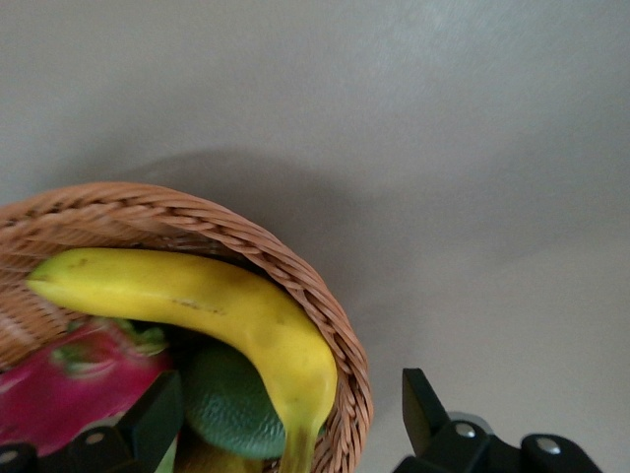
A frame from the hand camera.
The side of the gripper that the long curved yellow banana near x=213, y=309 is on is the left.
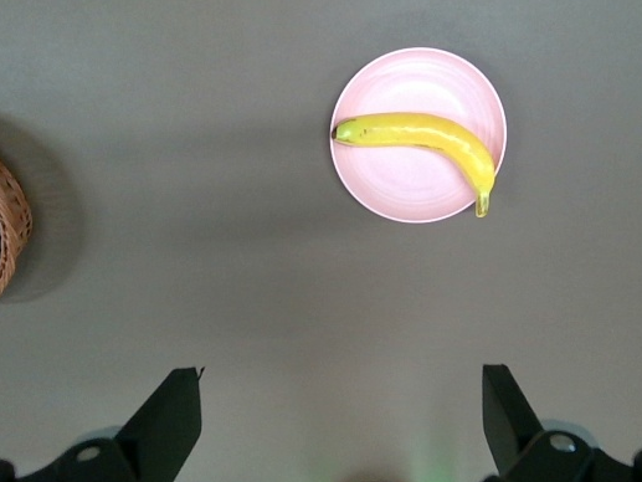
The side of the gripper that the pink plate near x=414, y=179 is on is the right.
